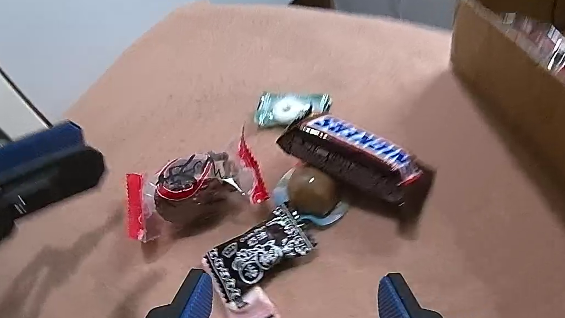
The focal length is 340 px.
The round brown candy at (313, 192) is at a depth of 16.2 centimeters.
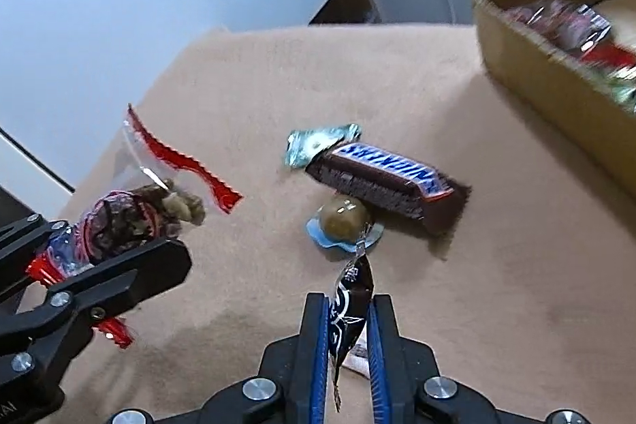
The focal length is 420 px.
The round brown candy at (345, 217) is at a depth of 20.7 centimeters.
